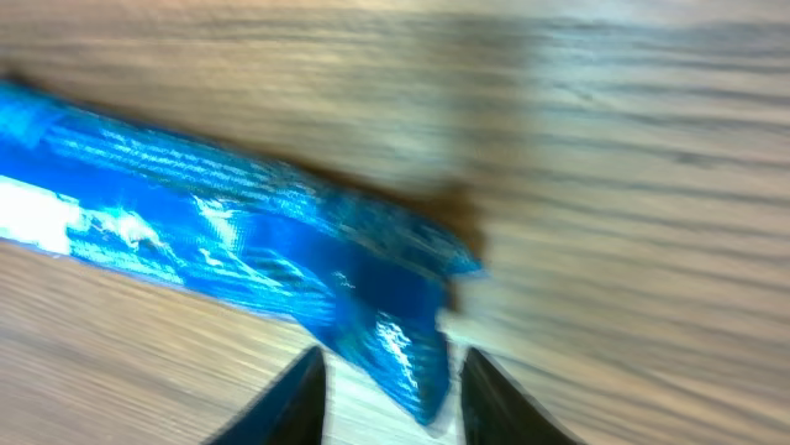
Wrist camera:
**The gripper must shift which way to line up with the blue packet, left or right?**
Left.

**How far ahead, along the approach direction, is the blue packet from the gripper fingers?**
30 millimetres.

